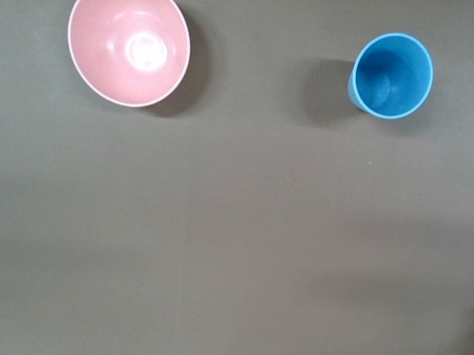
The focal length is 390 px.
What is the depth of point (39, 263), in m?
0.55
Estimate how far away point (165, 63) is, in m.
0.48
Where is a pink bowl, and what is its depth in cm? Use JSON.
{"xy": [128, 36], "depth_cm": 47.0}
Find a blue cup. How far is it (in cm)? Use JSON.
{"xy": [392, 74], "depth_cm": 48.0}
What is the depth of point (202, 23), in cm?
47.9
